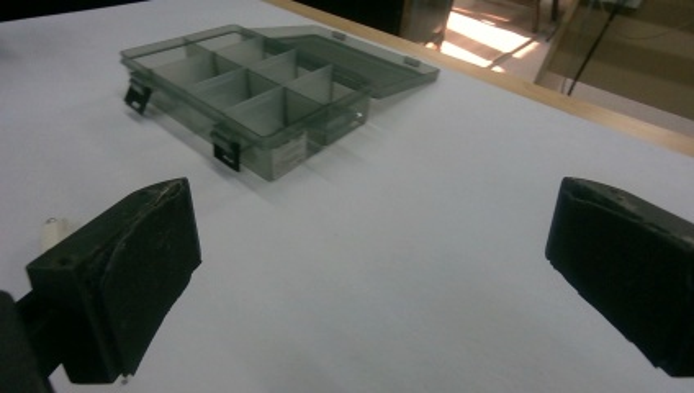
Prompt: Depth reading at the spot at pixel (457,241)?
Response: 24.0cm

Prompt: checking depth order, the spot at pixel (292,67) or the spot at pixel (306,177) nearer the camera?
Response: the spot at pixel (306,177)

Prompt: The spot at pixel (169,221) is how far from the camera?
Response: 7.5cm

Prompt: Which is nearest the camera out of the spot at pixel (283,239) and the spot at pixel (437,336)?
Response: the spot at pixel (437,336)

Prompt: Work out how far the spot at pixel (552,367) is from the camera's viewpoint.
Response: 18.1cm

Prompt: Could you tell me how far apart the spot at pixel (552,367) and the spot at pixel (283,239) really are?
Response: 16.5cm

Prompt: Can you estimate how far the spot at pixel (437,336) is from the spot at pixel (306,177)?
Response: 14.8cm

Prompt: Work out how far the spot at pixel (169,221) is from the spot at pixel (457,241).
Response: 20.2cm

